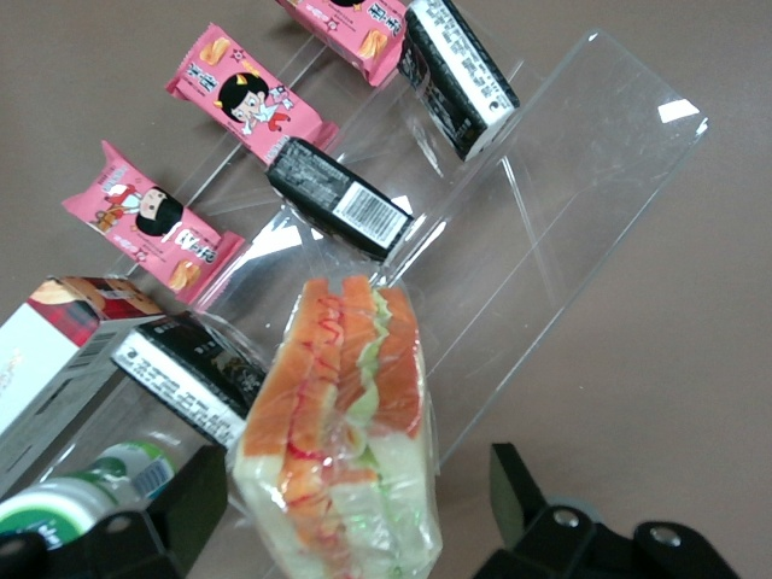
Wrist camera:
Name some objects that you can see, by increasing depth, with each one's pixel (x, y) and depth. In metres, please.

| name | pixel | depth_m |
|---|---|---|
| wrapped sandwich | [334, 466] | 0.116 |
| white and green bottle | [62, 508] | 0.192 |
| black box with barcode | [186, 363] | 0.224 |
| black box with barcode | [335, 200] | 0.228 |
| black box with barcode | [457, 81] | 0.232 |
| red and white box | [56, 349] | 0.252 |
| pink snack packet | [129, 209] | 0.301 |
| pink snack packet | [217, 74] | 0.306 |
| pink snack packet | [369, 34] | 0.311 |
| clear acrylic display stand | [503, 240] | 0.372 |

